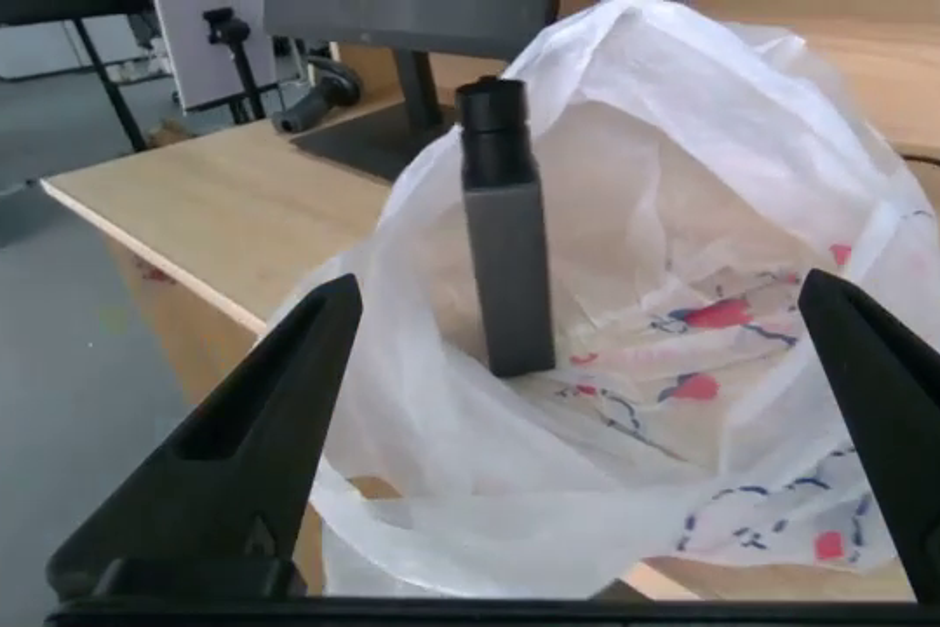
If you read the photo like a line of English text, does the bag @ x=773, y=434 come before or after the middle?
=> after
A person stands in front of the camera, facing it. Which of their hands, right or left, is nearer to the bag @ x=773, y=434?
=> left
